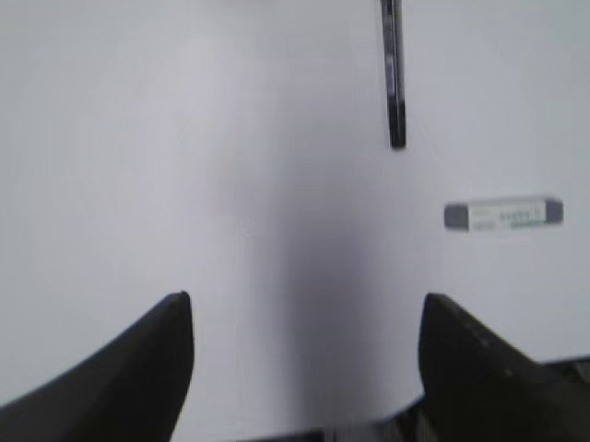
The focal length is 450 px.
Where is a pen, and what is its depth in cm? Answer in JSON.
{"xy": [397, 74], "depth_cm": 24.4}
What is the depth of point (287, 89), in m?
0.251
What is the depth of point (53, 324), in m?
0.267
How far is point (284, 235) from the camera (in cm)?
26.4
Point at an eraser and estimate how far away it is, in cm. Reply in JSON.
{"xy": [501, 213], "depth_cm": 25.9}
